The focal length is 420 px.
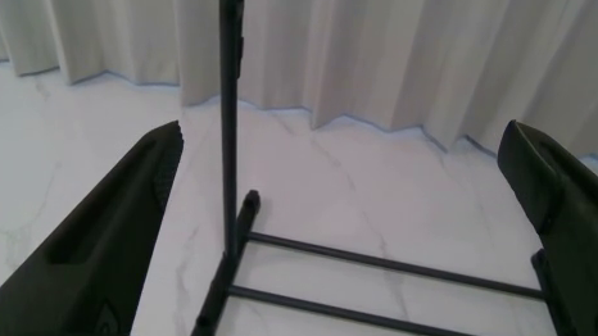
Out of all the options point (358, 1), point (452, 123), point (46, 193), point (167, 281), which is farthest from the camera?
point (452, 123)

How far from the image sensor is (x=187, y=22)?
1164mm

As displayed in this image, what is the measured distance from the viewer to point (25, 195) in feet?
3.19

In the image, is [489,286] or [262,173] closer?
[489,286]

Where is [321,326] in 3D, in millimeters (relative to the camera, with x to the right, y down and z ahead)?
(46, 307, 818)

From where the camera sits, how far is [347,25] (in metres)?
1.15

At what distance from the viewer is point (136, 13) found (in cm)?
121.5

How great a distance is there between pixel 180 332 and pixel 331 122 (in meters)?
0.79

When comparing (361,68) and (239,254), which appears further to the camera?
(361,68)

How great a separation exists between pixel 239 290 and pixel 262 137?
1.702ft

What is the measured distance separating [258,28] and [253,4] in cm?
7.3

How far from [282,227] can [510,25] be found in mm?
812

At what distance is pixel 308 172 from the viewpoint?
1147mm

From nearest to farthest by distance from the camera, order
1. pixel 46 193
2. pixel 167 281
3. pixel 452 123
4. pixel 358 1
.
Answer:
pixel 167 281 < pixel 46 193 < pixel 358 1 < pixel 452 123

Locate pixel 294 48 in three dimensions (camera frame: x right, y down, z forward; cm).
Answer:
(-1.1, -36.3, 123.2)

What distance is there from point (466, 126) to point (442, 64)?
22.2 centimetres

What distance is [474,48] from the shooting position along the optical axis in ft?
3.68

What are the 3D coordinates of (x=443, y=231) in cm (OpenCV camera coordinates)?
(36.6, 15.9, 104.1)

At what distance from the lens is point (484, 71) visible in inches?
45.83

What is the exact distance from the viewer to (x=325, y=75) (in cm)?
121.6

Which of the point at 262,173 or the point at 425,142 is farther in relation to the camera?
the point at 425,142

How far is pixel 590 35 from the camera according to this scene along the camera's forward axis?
109.0 centimetres

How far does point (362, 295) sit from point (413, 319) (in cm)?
11.3
